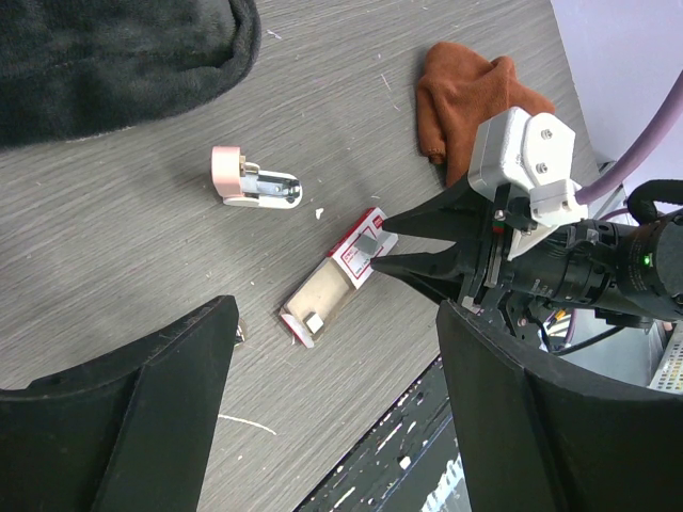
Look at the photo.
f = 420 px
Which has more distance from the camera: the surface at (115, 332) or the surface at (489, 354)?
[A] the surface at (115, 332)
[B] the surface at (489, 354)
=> [A] the surface at (115, 332)
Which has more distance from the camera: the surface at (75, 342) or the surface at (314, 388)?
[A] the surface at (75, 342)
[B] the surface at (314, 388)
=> [B] the surface at (314, 388)
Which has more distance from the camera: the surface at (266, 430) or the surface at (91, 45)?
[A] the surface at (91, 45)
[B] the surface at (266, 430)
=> [B] the surface at (266, 430)
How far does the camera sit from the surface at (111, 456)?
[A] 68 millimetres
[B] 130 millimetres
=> [A] 68 millimetres
